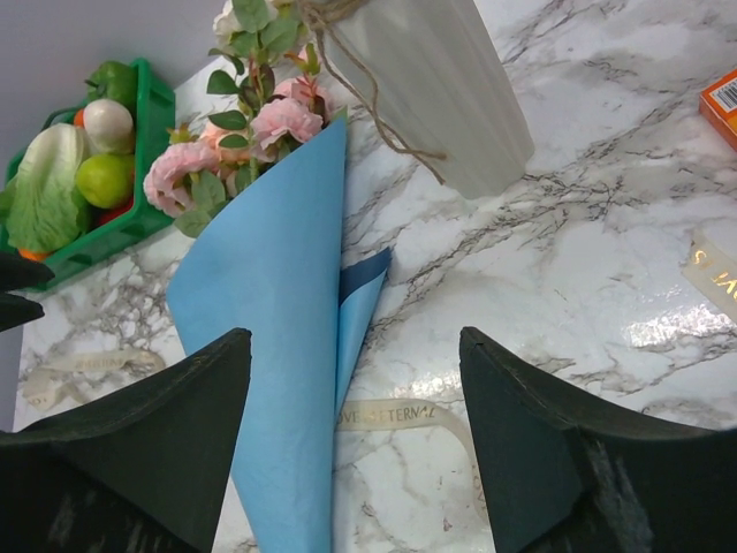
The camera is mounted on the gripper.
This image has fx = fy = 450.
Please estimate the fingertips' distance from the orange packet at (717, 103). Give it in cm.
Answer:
~29.6 centimeters
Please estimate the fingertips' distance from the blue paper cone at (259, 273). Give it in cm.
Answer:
~23.5 centimeters
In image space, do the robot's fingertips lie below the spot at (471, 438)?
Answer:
no
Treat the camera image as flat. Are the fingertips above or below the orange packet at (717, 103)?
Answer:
below
